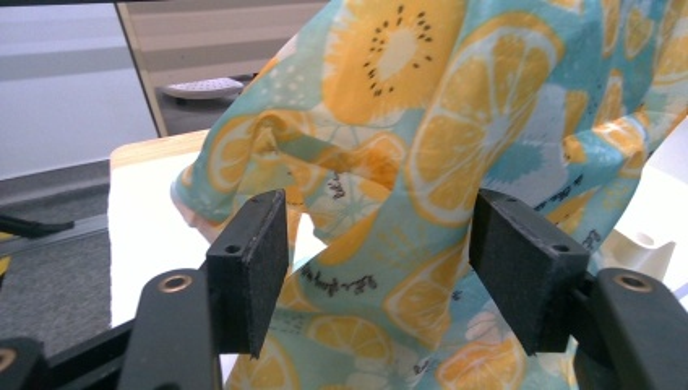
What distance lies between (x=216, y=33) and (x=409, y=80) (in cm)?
143.8

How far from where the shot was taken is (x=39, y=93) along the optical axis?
3.787 feet

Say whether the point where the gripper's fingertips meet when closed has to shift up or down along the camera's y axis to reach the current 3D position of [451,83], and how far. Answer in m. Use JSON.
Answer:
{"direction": "up", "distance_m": 0.042}

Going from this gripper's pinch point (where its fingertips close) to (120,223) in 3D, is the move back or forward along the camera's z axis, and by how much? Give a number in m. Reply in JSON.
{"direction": "forward", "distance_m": 0.248}

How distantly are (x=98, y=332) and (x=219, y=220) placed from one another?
103.5 centimetres

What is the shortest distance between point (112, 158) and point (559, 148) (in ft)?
1.738

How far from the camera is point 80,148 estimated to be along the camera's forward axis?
1.306 m

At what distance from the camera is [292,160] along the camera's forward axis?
116 millimetres

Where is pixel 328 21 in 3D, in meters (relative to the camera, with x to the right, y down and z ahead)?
(-0.004, -0.048, 0.096)

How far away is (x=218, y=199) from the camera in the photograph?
12.6cm

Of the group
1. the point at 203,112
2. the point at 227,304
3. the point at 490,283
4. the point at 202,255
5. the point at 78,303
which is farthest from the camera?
the point at 203,112

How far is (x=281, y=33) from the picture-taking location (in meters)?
1.444

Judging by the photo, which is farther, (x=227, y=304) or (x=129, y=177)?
(x=129, y=177)

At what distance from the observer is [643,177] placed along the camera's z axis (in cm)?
46.2

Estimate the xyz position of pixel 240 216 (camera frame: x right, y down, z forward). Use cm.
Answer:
(-2.5, 0.5, 8.5)

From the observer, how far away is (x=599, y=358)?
6.3 centimetres

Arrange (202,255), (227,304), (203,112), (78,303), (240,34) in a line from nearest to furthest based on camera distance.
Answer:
(227,304), (202,255), (78,303), (240,34), (203,112)

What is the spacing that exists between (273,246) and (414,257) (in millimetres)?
43

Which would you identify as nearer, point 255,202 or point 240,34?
point 255,202

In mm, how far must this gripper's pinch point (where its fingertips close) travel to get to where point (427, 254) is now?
20

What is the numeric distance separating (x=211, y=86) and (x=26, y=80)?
821mm

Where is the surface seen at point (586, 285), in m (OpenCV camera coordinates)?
(0.049, 0.018, 0.071)

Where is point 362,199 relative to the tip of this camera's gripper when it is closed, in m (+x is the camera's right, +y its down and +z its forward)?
(-0.003, -0.006, 0.007)

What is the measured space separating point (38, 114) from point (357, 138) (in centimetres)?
150.8

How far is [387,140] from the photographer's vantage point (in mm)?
124

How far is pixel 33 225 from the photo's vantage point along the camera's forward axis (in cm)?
111.9

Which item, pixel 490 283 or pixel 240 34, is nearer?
pixel 490 283
